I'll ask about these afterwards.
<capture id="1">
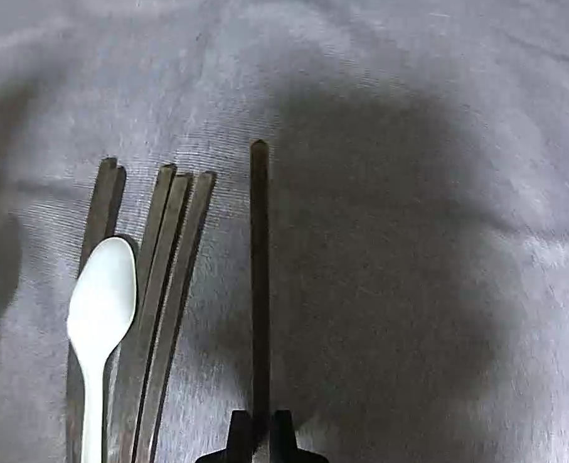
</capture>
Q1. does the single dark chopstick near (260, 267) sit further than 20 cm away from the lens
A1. Nope

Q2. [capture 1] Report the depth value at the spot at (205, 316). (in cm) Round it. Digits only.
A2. 13

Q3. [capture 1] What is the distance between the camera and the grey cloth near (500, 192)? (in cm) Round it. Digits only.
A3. 13

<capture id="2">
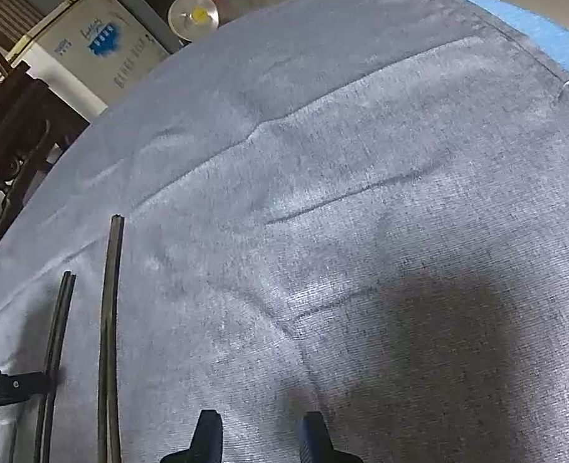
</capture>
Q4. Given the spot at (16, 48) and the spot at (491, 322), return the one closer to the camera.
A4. spot at (491, 322)

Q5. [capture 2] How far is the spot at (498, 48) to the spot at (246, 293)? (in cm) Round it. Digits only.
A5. 29

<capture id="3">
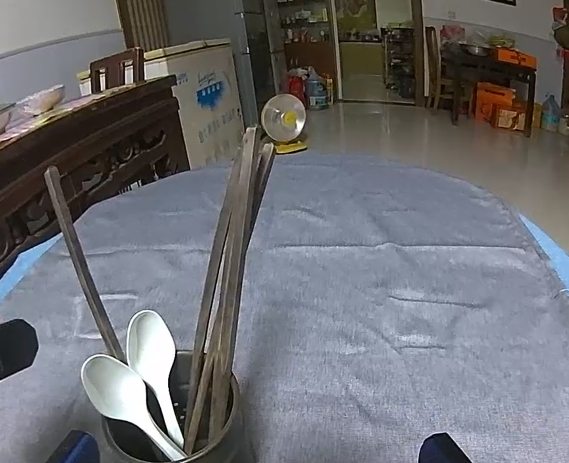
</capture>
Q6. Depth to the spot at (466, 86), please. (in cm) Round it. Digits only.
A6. 435

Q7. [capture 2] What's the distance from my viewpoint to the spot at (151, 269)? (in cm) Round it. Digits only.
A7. 29

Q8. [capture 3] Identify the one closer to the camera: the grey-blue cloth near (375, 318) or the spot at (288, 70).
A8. grey-blue cloth near (375, 318)

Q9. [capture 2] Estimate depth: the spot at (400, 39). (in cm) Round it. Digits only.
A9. 33

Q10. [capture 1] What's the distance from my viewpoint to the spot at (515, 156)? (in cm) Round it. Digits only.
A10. 13

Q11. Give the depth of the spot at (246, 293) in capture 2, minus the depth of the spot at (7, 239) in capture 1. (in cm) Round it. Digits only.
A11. 8

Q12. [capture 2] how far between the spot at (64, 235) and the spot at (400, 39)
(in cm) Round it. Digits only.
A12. 44

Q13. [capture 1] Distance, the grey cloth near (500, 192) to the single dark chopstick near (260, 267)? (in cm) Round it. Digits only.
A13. 10

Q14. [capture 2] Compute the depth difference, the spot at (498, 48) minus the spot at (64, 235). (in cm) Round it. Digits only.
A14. -16

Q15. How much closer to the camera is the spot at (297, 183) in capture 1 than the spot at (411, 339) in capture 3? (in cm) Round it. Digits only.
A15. 22

